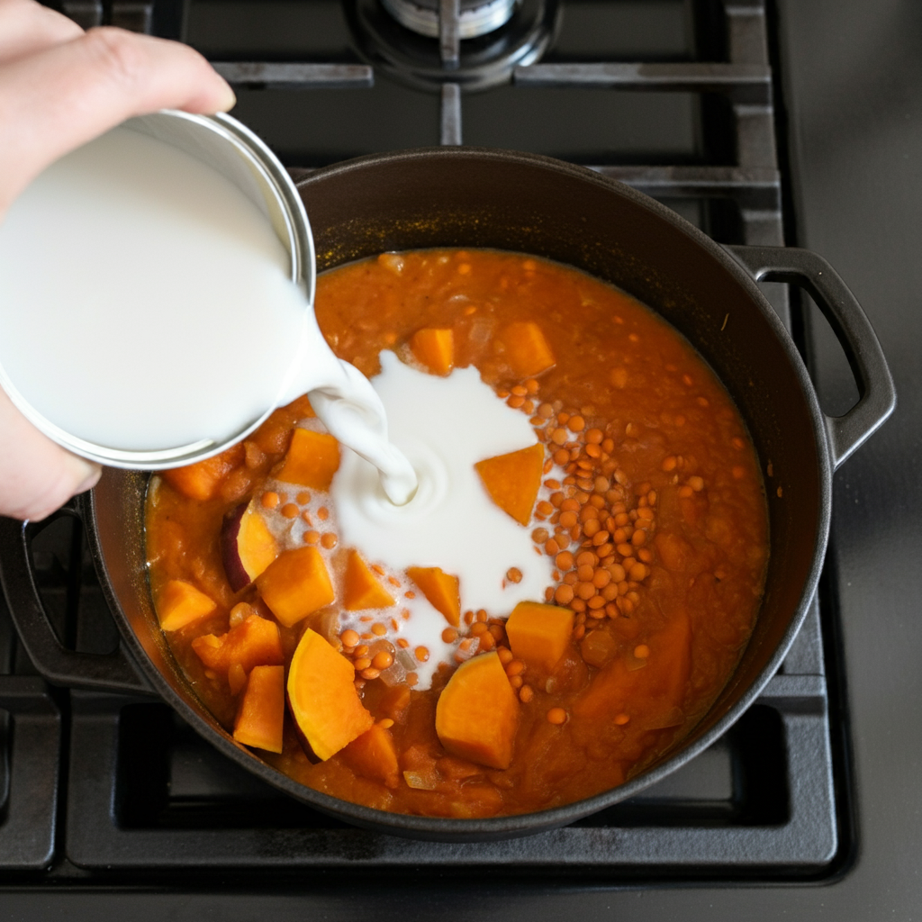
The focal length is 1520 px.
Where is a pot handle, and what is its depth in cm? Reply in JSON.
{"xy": [844, 331], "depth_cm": 51.1}
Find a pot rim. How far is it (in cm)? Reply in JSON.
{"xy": [685, 750], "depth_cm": 45.9}
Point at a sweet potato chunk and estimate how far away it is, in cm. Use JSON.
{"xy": [324, 696], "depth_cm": 51.9}
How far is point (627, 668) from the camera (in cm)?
53.5
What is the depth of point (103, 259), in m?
0.444
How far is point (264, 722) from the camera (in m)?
0.521
